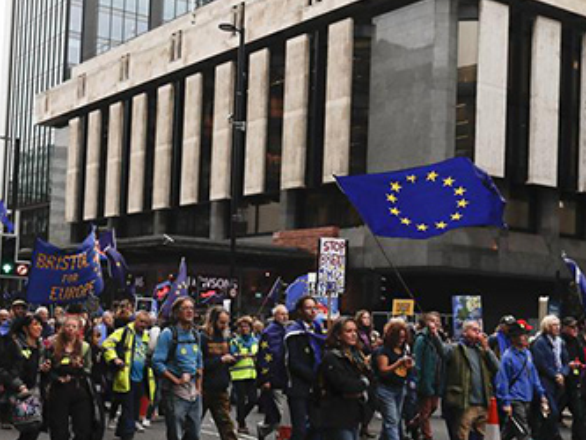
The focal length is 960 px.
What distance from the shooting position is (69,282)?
17.1 meters

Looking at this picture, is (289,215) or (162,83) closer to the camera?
(289,215)

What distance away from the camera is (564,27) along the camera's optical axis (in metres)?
41.2

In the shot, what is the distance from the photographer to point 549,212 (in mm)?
40463

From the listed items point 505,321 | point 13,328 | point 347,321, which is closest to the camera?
point 347,321

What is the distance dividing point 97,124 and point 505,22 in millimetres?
29089

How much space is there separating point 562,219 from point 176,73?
21576mm

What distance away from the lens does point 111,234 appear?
23790 millimetres

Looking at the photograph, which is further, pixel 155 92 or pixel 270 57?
pixel 155 92

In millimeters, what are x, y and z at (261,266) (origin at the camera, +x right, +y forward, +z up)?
(-1403, 42247, -2067)

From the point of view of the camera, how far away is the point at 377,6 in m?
40.1

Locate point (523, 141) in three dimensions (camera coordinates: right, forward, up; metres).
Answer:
(9.51, 39.49, 3.23)

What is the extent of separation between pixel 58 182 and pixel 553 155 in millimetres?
35977

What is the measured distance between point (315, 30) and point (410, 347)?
98.7ft

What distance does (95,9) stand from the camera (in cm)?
7559

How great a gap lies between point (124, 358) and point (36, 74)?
7150 cm

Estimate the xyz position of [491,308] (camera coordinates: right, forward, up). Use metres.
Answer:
(8.52, 40.85, -3.81)

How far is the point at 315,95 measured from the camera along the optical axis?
42.2 metres

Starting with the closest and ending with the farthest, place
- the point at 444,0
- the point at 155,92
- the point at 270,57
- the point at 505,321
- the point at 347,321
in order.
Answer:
the point at 347,321 → the point at 505,321 → the point at 444,0 → the point at 270,57 → the point at 155,92

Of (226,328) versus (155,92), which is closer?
(226,328)

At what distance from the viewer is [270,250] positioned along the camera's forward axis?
39.7 metres

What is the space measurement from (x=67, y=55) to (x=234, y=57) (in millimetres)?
32108

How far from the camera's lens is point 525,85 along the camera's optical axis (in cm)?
3966
